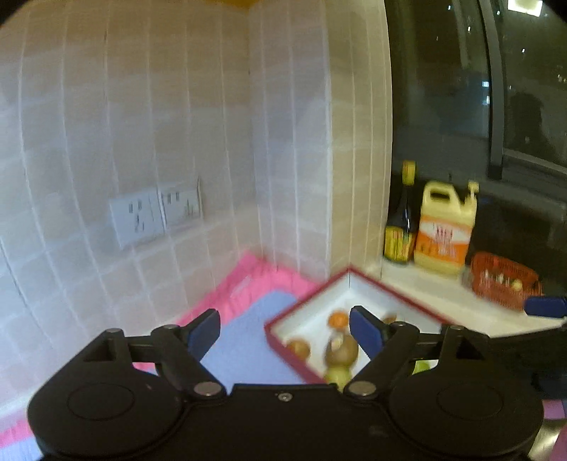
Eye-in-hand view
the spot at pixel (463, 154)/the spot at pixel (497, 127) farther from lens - the spot at pixel (463, 154)
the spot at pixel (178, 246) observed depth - 46.6 cm
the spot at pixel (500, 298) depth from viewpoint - 45.6 cm
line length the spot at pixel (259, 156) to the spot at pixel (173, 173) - 18.5 cm
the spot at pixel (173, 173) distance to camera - 41.7 cm
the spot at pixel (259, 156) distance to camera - 52.0 cm
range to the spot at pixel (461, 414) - 4.2 cm
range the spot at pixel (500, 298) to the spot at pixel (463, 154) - 34.8 cm
